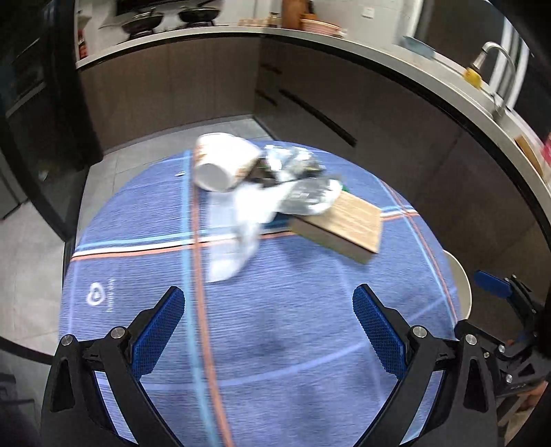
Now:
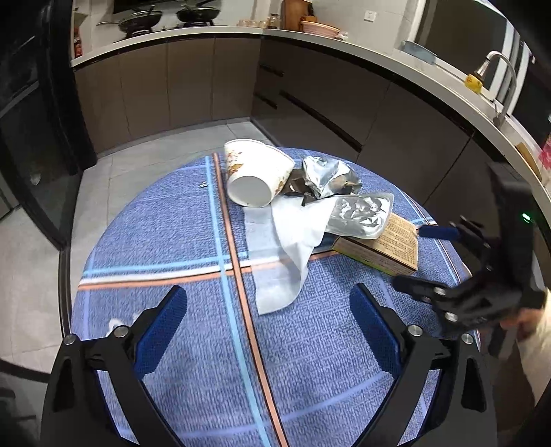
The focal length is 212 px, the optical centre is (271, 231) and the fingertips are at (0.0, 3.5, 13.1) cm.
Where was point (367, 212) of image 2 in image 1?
[314, 192]
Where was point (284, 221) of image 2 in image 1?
[242, 203]
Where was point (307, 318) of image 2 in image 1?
[253, 290]
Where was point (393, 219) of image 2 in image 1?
[354, 202]
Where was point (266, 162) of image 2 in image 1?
[229, 152]
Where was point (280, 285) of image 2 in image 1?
[231, 259]
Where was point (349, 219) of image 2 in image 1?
[297, 199]
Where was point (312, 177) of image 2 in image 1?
[273, 164]
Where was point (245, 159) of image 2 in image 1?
[210, 150]
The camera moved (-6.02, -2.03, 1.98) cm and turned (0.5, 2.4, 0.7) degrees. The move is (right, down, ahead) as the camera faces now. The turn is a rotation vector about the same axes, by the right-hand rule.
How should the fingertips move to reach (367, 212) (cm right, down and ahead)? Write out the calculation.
Same point in image 1: (314, 192)
Lens distortion: too large to triangulate
Depth by eye ~ 19.9 cm
Right of the camera ~ 9.7 cm
Down from the camera ~ -1.9 cm
Offset = (right, down, depth) - fingertips = (9.7, -1.9, 19.9) - (0.0, 3.5, 13.1) = (9.7, -5.4, 6.8) cm
Between the fingers? no
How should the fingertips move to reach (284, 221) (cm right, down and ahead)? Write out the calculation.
Same point in image 1: (242, 203)
Lens distortion: small
With the camera's turn undone = (242, 203) rotated by (-0.5, -2.4, -0.7) degrees = (233, 205)
Shift in x = 233 - 284 = -51 px
Pixels from centre = 233 - 271 = -38 px
Depth = (focal length * move right - pixels from centre * move ahead) / shift = (212 * (-6.02) - (-38) * 1.98) / (-51) = (-1276.24 - (-75.24)) / (-51) = -1201 / (-51) = 23.5 cm
Right of the camera = (x - centre x) * depth / focal length = (284 - 271) * 23.5 / 212 = 1.4 cm
Down from the camera = (y - centre y) * depth / focal length = (221 - 231) * 23.5 / 212 = -1.1 cm
Offset = (right, down, depth) - fingertips = (1.4, -1.1, 23.5) - (0.0, 3.5, 13.1) = (1.4, -4.6, 10.4) cm
Between the fingers? no
